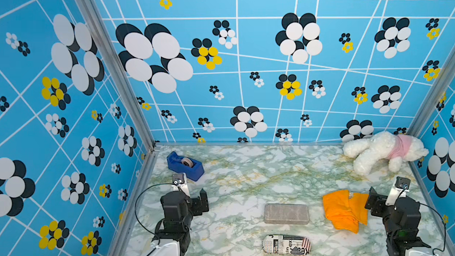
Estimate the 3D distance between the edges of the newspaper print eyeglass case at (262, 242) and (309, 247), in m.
0.156
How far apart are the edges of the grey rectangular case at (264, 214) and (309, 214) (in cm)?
16.3
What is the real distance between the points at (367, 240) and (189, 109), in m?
0.865
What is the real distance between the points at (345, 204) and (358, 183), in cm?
14.6
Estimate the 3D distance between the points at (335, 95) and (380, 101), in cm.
18.8
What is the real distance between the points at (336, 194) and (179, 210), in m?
0.598
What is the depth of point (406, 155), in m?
1.088
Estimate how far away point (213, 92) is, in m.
1.068
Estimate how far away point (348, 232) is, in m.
0.955
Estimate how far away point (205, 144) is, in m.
1.256
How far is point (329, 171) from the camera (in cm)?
113.2
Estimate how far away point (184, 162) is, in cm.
106.9
